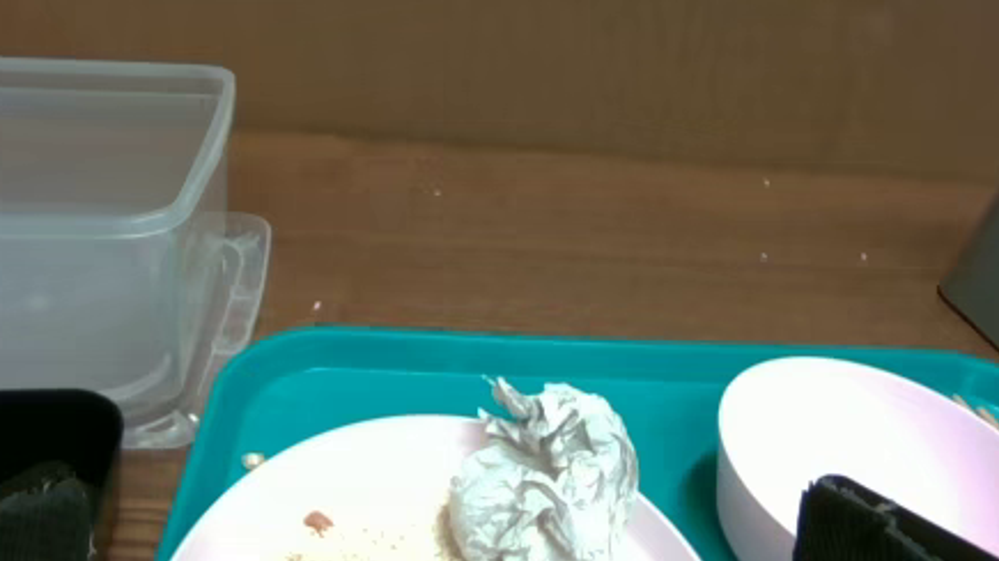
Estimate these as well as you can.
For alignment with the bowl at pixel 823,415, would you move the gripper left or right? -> right
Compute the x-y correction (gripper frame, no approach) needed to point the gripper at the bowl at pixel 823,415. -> 16.5 centimeters right / 13.7 centimeters down
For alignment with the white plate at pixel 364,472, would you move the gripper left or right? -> left
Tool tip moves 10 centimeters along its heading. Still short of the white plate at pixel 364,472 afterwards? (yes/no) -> yes
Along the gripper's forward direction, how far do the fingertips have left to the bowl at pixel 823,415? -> ~18.6 centimeters
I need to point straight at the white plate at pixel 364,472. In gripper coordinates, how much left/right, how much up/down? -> 3.2 centimeters left / 14.3 centimeters down
